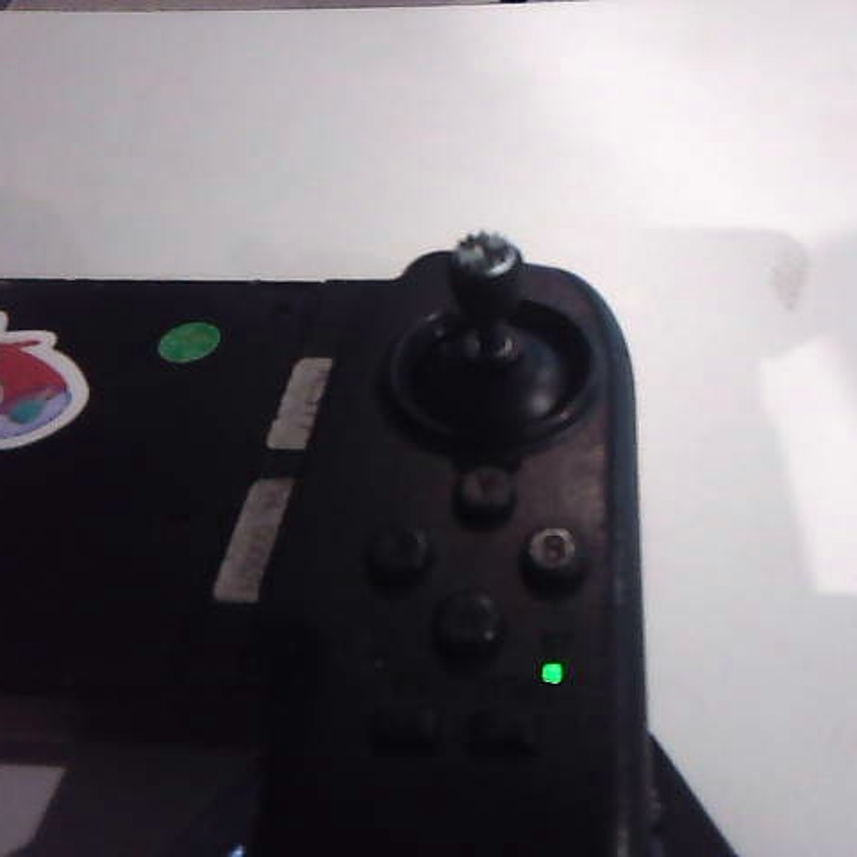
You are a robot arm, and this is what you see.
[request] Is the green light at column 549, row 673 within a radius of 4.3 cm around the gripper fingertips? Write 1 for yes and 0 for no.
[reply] 1
